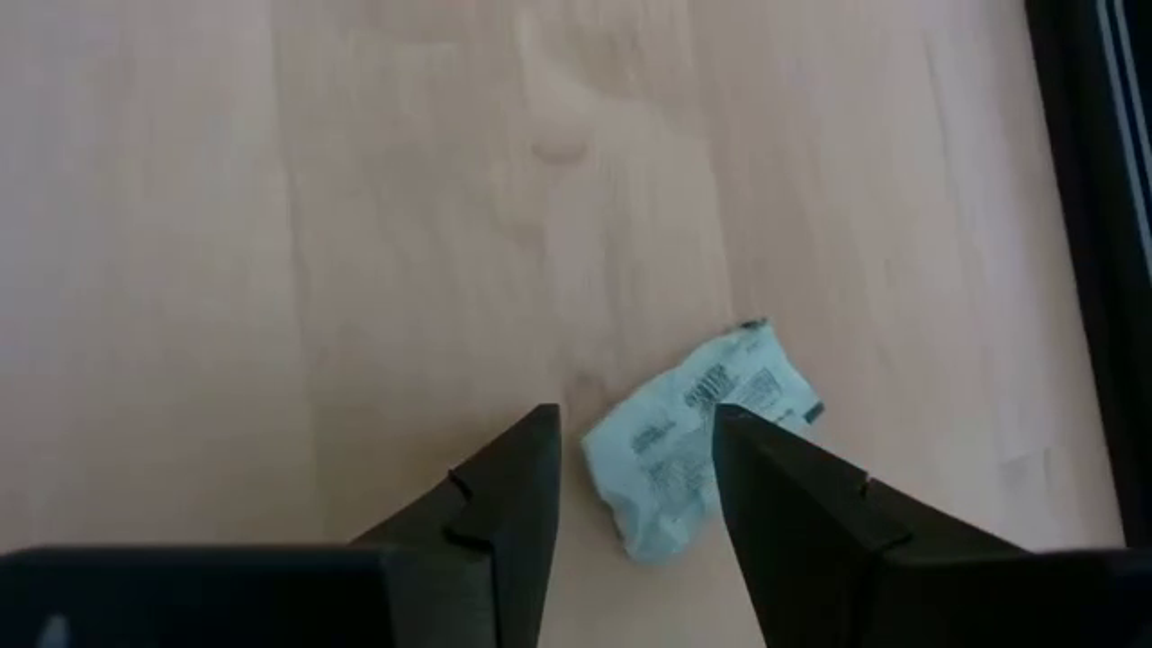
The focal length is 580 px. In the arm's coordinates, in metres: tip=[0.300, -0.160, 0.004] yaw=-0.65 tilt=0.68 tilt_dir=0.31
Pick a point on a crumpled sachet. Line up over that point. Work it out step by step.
Crumpled sachet: at (693, 441)
Where the gripper would land: (599, 425)
Gap right in the image ≈ 0.023 m
Gap up in the image ≈ -0.004 m
Image right, in the arm's axes = (cos(yaw), sin(yaw)) = (cos(-0.65), sin(-0.65)) = (0.796, -0.605)
Image up, in the arm's axes = (-sin(yaw), cos(yaw)) = (0.605, 0.796)
Move = gap right · image right + gap up · image up = 0.023 · (0.796, -0.605) + (-0.004) · (0.605, 0.796) = (0.016, -0.017) m
New position = tip + move = (0.300, -0.160) + (0.016, -0.017) = (0.316, -0.177) m
Length of the move = √(0.016² + (-0.017)²) = 0.023 m
Lined up before the move (within 0.02 m)? 0.023 ≥ 0.02, so no
